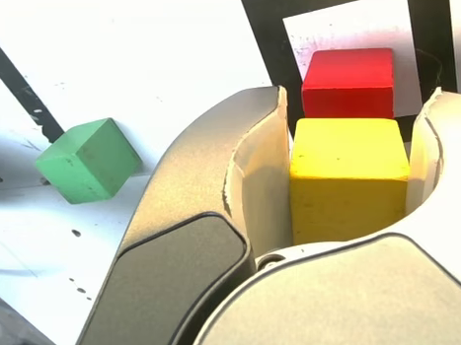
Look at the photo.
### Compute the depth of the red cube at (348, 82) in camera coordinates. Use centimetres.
I'd say 17 cm.

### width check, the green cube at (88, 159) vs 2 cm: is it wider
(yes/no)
yes

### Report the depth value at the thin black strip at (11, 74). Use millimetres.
That's 261 mm.

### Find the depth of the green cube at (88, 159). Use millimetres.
243 mm, roughly.

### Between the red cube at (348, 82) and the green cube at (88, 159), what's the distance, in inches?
7 in

